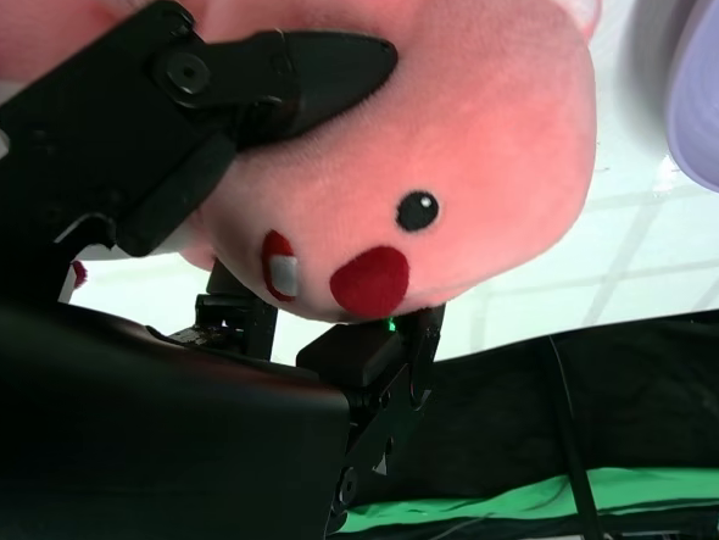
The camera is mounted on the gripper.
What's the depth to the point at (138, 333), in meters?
0.064m
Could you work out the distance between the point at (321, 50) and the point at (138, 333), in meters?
0.056m
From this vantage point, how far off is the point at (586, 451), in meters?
0.659m
